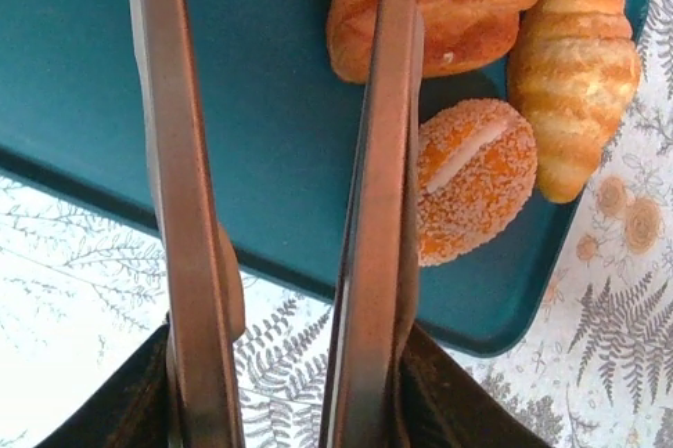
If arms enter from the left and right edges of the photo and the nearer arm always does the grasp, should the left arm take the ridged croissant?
no
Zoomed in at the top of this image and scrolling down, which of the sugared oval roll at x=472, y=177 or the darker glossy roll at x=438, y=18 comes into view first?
the darker glossy roll
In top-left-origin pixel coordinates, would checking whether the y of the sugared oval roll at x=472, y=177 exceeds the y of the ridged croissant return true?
yes
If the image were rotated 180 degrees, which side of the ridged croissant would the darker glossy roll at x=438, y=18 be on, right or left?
right
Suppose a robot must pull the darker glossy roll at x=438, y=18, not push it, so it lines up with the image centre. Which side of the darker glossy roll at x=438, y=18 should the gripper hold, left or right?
left
